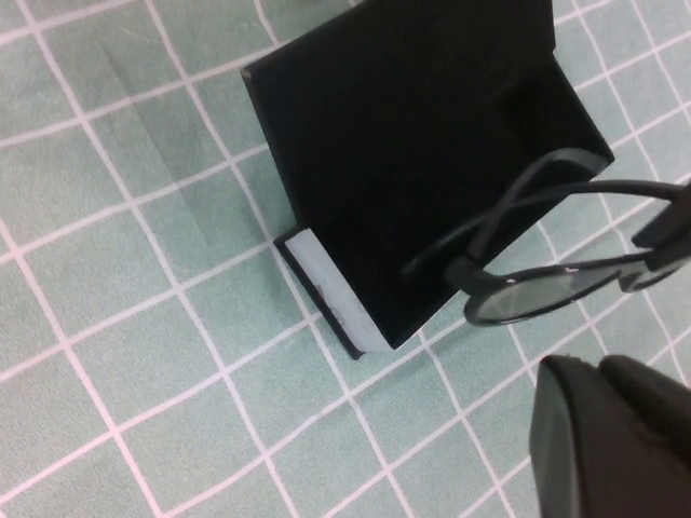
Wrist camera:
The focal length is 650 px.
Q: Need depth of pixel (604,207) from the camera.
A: The depth is 36.9 centimeters.
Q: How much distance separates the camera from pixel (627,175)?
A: About 37.9 centimeters from the camera.
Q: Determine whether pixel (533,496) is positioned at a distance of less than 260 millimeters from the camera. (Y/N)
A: N
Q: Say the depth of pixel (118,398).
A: I'd estimate 25.2 centimeters.
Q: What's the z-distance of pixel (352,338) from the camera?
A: Approximately 28.7 centimeters.
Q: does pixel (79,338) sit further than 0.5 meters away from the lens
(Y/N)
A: N
